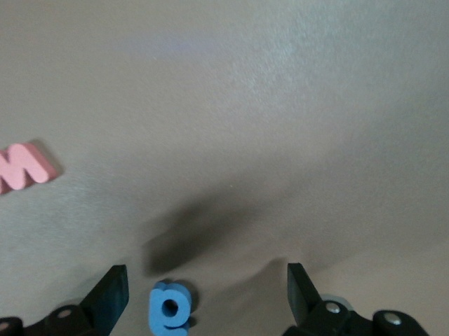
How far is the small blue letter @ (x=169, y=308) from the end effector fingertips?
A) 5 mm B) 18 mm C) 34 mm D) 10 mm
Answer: C
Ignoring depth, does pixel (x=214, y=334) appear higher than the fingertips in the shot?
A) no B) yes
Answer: A
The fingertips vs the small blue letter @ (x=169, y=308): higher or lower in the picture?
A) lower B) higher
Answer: B
